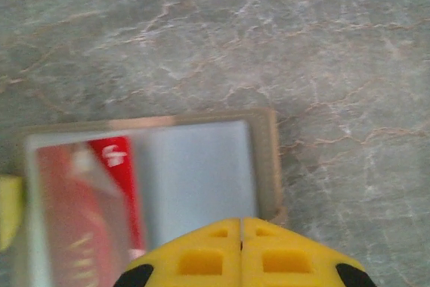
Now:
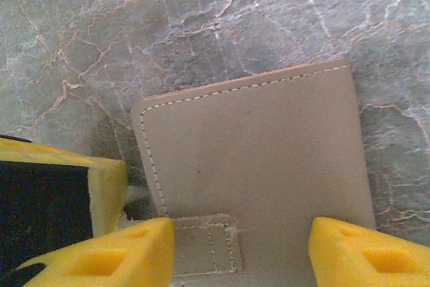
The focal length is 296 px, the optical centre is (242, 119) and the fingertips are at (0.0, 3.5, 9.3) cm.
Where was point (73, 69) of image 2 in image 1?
[14, 67]
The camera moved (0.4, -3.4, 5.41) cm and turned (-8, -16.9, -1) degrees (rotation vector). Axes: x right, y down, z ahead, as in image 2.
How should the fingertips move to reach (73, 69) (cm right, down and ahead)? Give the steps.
Same point in image 1: (14, 67)
Lens distortion: small
Without the rotation = (14, 67) rotated by (8, 16.9, 1) degrees = (127, 32)
Disparity in x = 127 - 73 = 54 px
Pixels from centre = 127 - 242 = -115 px
Depth = (focal length * move right - pixels from centre * move ahead) / disparity = (296 * 0.4 - (-115) * 5.41) / 54 = (118.4 - (-622.15)) / 54 = 740.55 / 54 = 13.7 cm
Right of the camera = (x - centre x) * depth / focal length = (73 - 242) * 13.7 / 296 = -7.8 cm
Down from the camera = (y - centre y) * depth / focal length = (69 - 119) * 13.7 / 296 = -2.3 cm
From the fingertips = (right, down, depth) - fingertips = (-7.8, -2.3, 13.7) - (0.0, 3.5, 9.3) = (-7.8, -5.8, 4.4) cm
Between the fingers? no
